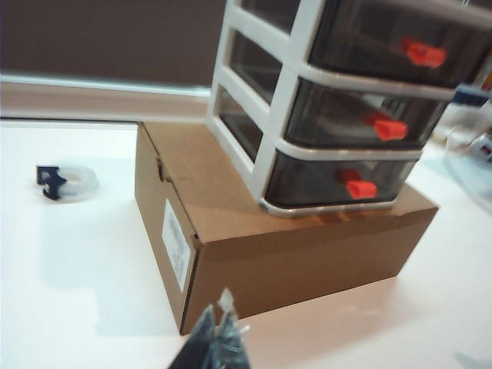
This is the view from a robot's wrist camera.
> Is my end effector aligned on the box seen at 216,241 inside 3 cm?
no
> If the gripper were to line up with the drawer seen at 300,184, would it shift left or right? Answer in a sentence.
The side of the gripper that the drawer seen at 300,184 is on is the right.
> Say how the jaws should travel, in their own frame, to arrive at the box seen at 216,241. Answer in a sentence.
The TCP reaches the box seen at 216,241 after a tool-frame translation of 1.5 cm left, 6.1 cm down and 11.3 cm forward.
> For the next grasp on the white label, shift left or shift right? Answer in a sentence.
To center on the white label, the arm must translate left.
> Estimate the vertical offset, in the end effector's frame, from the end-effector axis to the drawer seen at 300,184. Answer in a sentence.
For the arm to point straight at the drawer seen at 300,184, its up/down shift in the end effector's frame is 4.5 cm down.
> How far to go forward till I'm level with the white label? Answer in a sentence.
In the gripper's forward direction, the gap from the tips to the white label measures 13.4 cm.
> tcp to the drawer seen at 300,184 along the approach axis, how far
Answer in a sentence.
Along the tool axis, the drawer seen at 300,184 sits beyond the tool tip by 16.2 cm.
